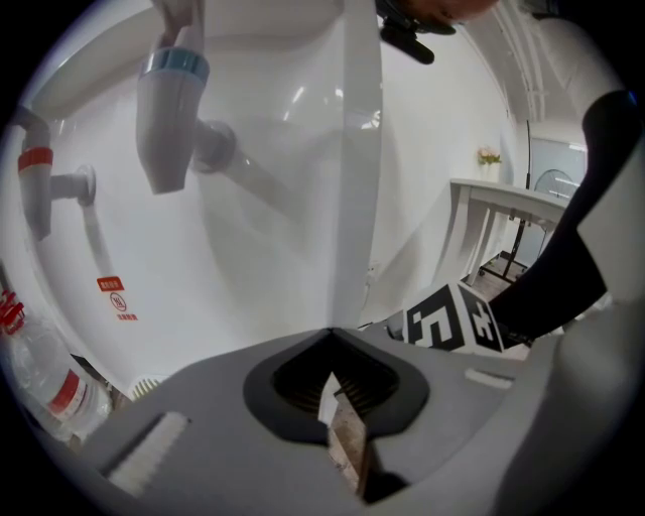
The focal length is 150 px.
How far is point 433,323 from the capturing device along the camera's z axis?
3.66 inches

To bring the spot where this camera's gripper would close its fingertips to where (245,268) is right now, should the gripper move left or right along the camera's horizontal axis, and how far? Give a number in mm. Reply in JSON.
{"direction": "left", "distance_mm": 59}

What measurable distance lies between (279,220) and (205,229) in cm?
6.1

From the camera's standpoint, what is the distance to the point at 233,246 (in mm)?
86

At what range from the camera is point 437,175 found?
461 millimetres

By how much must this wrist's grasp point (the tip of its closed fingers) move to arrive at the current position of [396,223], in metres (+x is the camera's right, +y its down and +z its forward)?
(0.226, -0.158, 0.347)

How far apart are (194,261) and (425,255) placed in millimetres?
739

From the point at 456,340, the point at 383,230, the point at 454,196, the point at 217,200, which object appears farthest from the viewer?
the point at 454,196

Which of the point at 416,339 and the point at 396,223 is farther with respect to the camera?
the point at 396,223

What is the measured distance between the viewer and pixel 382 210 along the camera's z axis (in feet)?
1.37

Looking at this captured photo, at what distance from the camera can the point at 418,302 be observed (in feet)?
0.39

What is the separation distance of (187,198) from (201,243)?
0.04 meters

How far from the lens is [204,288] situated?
0.319 feet

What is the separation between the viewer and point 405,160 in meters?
0.39

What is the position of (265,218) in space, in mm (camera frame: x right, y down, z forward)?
(-35, -22, 86)

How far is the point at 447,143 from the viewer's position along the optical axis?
440 millimetres

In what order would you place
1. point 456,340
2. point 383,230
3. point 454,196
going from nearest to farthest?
point 456,340 < point 383,230 < point 454,196

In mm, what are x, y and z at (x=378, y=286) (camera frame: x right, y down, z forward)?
(200, 114, 532)

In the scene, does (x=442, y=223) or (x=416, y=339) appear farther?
(x=442, y=223)

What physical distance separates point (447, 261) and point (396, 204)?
1.601 feet

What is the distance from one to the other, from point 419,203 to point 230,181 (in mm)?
570

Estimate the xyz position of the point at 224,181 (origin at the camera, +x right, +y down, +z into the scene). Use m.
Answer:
(-0.069, -0.051, 0.088)

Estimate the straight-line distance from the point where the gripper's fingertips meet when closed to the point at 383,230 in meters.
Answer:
0.40

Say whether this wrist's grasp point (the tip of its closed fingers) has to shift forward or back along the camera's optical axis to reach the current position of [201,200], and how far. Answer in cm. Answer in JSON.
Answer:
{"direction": "back", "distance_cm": 2.3}

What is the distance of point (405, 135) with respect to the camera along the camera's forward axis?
14.10 inches

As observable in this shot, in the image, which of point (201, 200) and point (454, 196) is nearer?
point (201, 200)

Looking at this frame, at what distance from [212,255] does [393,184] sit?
46.7cm
